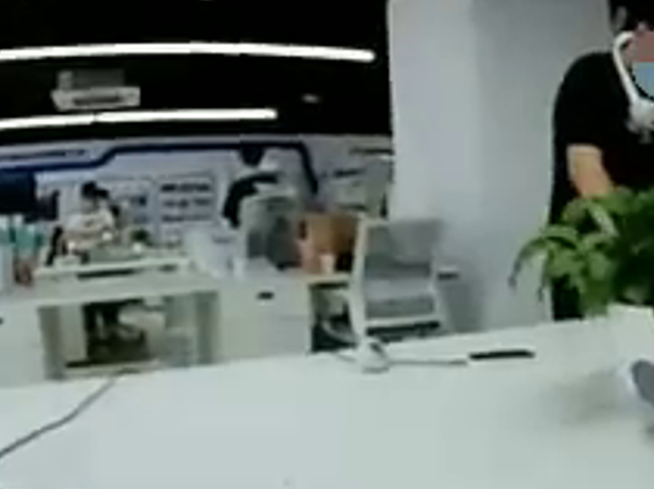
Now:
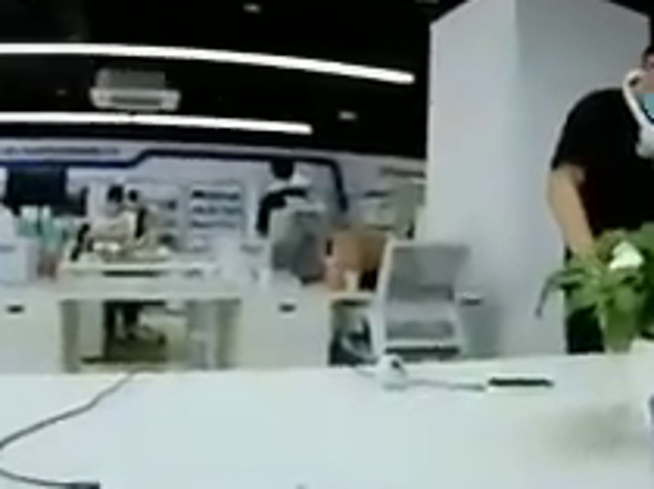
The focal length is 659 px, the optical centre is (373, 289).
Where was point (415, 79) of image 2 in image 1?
[376, 56]
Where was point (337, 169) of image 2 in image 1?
[305, 152]
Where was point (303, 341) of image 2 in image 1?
[284, 327]
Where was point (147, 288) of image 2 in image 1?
[124, 287]
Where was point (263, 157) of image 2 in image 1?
[230, 145]
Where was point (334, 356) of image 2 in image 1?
[316, 341]
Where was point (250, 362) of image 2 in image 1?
[232, 355]
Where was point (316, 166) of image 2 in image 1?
[283, 150]
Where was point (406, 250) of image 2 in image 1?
[380, 229]
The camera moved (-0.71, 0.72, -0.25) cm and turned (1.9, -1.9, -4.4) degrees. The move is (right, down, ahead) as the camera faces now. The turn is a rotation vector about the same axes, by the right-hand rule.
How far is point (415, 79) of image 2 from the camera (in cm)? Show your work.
Same point in image 1: (376, 56)
Lens distortion: too large to triangulate
Estimated depth ≈ 491.7 cm
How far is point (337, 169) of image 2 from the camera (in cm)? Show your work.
Same point in image 1: (305, 152)
Lens distortion: small
Corrected for the turn = (305, 152) rotated by (-1.9, 1.9, 4.4) degrees = (337, 171)
Disparity in y = 171 − 169 = 2 px, too small to triangulate
Estimated depth ≈ 487.2 cm
